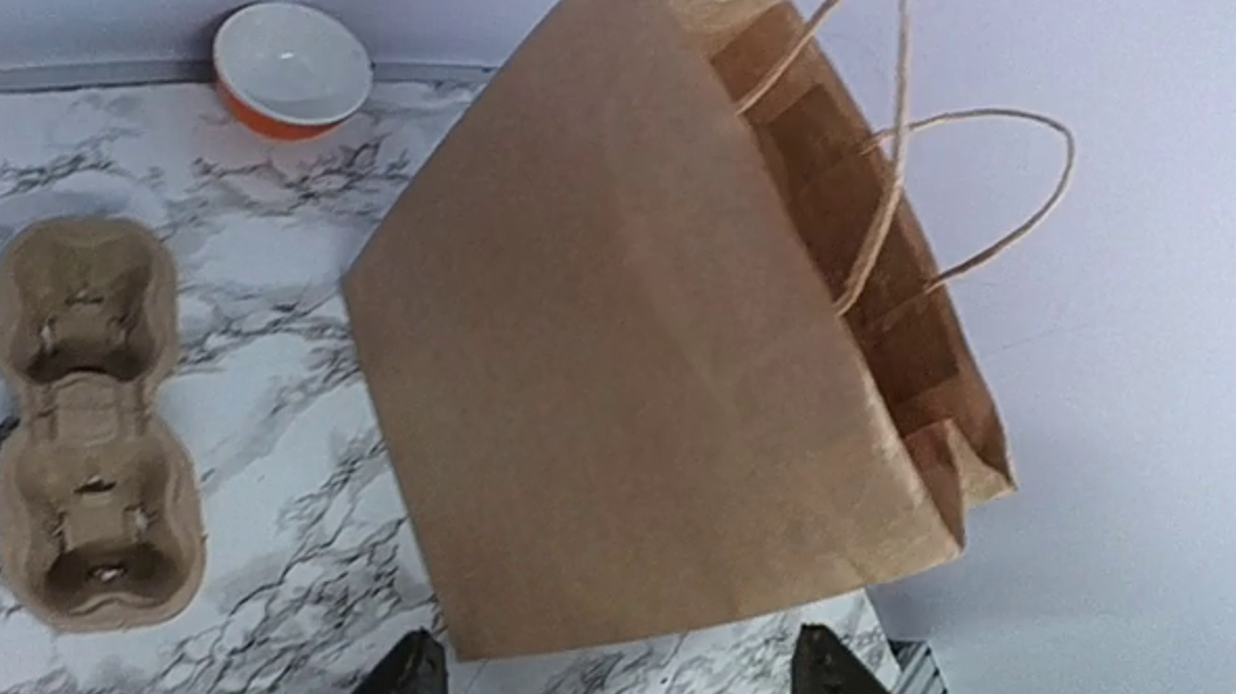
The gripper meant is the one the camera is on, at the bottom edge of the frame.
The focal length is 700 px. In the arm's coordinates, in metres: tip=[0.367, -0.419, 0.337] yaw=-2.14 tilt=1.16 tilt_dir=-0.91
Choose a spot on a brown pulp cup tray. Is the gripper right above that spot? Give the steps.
Brown pulp cup tray: at (101, 528)
Where the gripper would land: (247, 677)
Error right in the picture ≈ -0.093 m
Error up in the picture ≈ 0.058 m
Picture right, in the arm's axes = (cos(yaw), sin(yaw)) = (cos(-2.14), sin(-2.14)) = (-0.539, -0.842)
Picture up, in the arm's axes = (-sin(yaw), cos(yaw)) = (0.842, -0.539)
Move = error right × picture right + error up × picture up = -0.093 × (-0.539, -0.842) + 0.058 × (0.842, -0.539) = (0.099, 0.047) m
New position = tip + move = (0.367, -0.419) + (0.099, 0.047) = (0.466, -0.372) m
Distance to move = √(0.099² + 0.047²) = 0.110 m
Lined up (within 0.02 m)? 0.110 ≥ 0.02, so no
